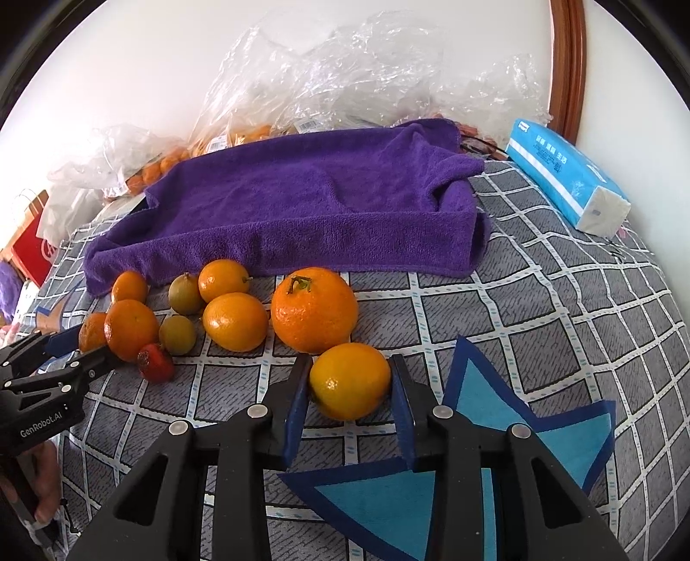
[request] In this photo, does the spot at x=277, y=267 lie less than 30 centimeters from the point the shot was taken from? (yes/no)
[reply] yes
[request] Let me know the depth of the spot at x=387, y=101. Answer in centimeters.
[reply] The spot at x=387, y=101 sits about 28 centimeters away.
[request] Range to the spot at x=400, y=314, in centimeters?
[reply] 15 centimeters, roughly.
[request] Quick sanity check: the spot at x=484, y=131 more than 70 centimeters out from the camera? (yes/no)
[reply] no
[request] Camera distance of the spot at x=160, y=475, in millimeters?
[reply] 43 millimeters.
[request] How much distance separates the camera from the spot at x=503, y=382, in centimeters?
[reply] About 11 centimeters from the camera.
